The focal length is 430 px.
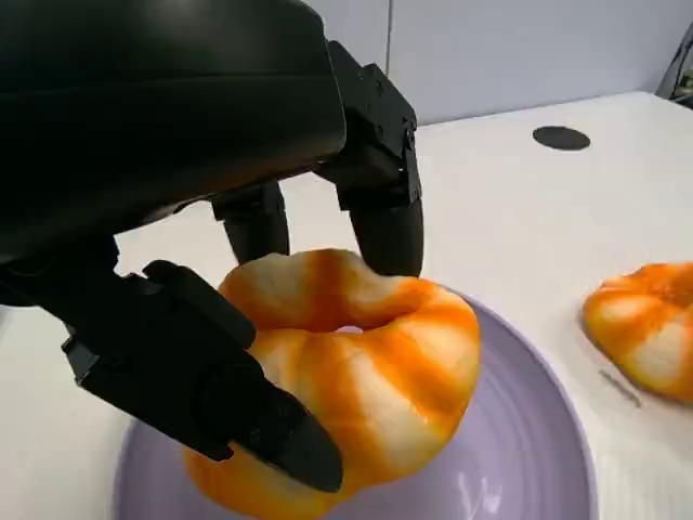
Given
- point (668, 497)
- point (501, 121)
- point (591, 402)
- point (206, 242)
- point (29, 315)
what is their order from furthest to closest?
point (501, 121), point (206, 242), point (29, 315), point (591, 402), point (668, 497)

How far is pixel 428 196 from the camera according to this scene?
37.3 centimetres

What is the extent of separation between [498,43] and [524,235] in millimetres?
246

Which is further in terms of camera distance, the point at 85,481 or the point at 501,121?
the point at 501,121

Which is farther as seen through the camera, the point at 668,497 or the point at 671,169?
the point at 671,169

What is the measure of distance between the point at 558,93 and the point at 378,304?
502 millimetres

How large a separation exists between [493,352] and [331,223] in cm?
17.1

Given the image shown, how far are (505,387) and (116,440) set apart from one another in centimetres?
20.0

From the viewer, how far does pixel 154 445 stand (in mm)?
192

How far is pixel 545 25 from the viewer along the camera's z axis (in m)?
0.45

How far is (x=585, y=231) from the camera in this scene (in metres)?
0.33

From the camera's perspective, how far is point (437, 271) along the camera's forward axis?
0.989 ft

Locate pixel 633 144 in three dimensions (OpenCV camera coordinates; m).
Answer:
(0.289, -0.121, 0.432)

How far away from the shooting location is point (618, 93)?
1.774 feet

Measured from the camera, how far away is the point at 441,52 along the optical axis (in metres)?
0.44

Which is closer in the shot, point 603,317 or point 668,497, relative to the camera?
point 668,497

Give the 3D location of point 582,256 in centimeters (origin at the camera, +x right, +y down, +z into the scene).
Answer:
(16.7, -0.4, 30.9)

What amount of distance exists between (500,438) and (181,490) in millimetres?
148

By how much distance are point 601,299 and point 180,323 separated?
0.24m

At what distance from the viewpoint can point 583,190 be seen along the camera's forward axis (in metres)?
0.37

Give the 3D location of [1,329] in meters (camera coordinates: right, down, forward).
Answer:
(-0.225, 0.044, 0.271)

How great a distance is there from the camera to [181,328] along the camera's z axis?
8.0 centimetres

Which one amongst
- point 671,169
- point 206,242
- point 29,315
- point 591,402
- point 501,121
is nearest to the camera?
point 591,402
